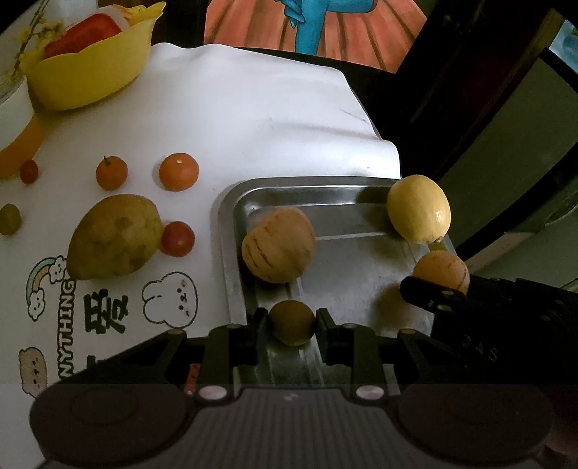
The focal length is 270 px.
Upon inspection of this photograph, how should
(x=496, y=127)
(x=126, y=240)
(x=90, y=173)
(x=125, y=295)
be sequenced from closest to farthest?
(x=126, y=240), (x=125, y=295), (x=90, y=173), (x=496, y=127)

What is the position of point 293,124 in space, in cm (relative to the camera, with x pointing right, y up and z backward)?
(0.3, 14.1, -27.9)

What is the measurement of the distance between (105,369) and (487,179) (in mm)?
818

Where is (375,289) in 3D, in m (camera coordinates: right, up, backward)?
(0.067, -0.032, -0.203)

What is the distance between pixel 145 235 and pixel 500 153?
0.778m

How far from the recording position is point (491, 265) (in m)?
0.847

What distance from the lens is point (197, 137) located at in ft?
0.788

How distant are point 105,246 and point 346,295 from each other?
0.549 feet

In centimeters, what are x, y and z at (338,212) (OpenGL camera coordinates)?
(4.2, 3.3, -23.1)

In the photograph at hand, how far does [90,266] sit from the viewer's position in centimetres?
12.9

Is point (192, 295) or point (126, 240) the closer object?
point (126, 240)

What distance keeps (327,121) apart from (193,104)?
16.2 centimetres

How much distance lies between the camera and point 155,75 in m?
0.280

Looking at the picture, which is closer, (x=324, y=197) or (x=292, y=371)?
(x=292, y=371)

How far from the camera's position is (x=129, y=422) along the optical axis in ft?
0.141

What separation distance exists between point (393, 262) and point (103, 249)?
217mm

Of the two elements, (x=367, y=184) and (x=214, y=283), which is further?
(x=367, y=184)

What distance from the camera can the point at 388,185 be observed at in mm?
241

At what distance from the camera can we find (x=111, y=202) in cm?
13.5

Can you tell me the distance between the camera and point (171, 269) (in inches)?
6.93

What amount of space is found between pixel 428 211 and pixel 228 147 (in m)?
0.190

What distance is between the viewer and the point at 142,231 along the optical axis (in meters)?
0.141

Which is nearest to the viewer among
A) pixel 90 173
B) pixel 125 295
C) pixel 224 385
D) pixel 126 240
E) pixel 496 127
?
pixel 224 385
